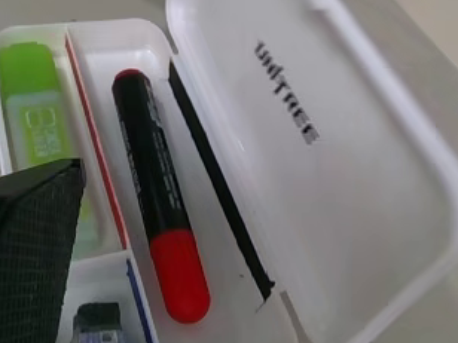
Estimate the red marker at [174, 251]'s real width, not how big it looks in the image. Report lengths in centimetres. Approximately 1.6 cm.
